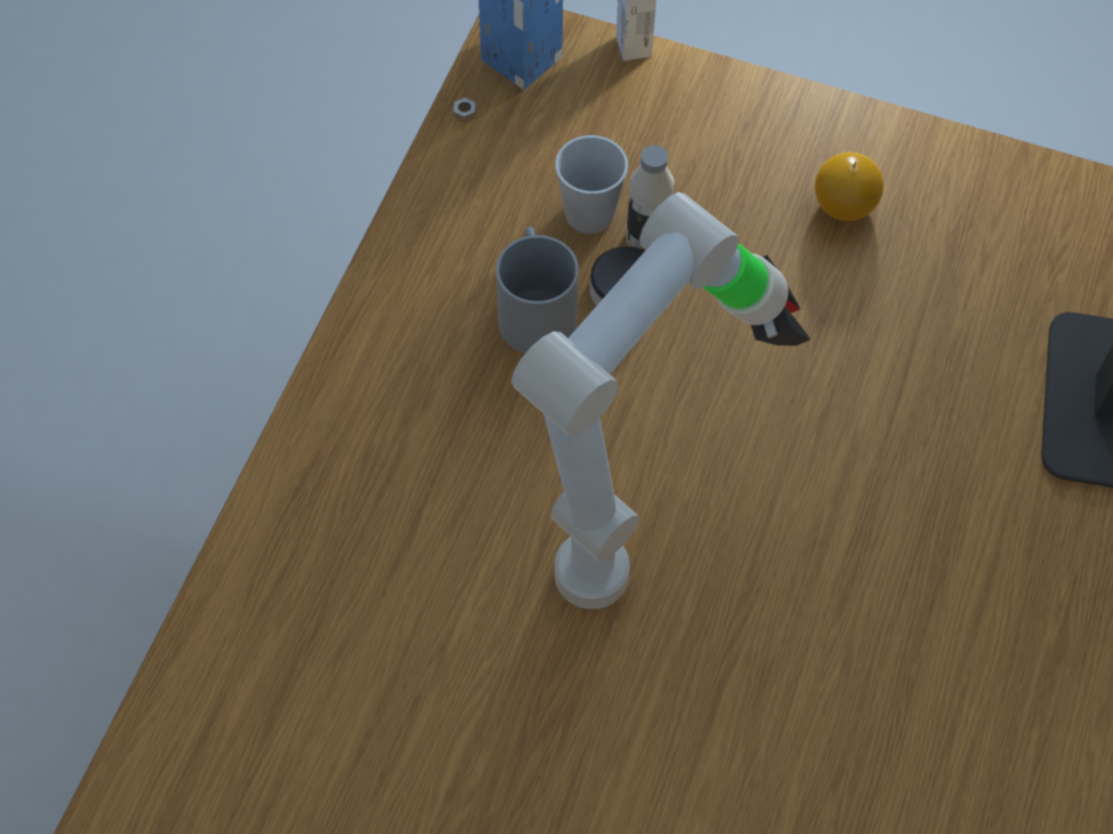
[INFO] the mug @ x=536, y=280 z-depth: 2.04 m
[INFO] distance from camera to the bottle @ x=647, y=191: 1.98 m
[INFO] the bottle @ x=647, y=191 to the cup @ x=591, y=173 dist: 0.14 m
[INFO] the nut @ x=465, y=115 distance from lens: 2.17 m
[INFO] straight-line distance the mug @ x=536, y=280 to the spot at x=1074, y=387: 0.63 m
[INFO] the spot at x=754, y=823 or the cup @ x=591, y=173 farther away: The cup @ x=591, y=173
